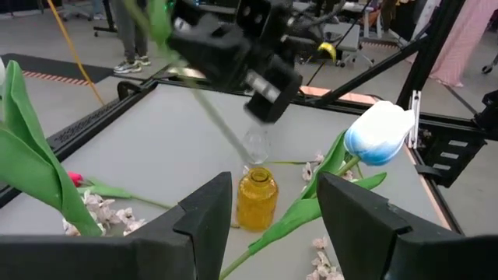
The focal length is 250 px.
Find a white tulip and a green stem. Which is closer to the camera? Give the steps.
White tulip: pixel (376, 134), depth ≈ 16.0 cm
Green stem: pixel (137, 197), depth ≈ 42.6 cm
Compare the depths: 16.0 < 42.6
Answer: white tulip
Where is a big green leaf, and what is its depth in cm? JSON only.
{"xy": [21, 120], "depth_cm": 13.0}
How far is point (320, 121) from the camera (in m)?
0.68
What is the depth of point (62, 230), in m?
0.37
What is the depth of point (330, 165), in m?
0.19
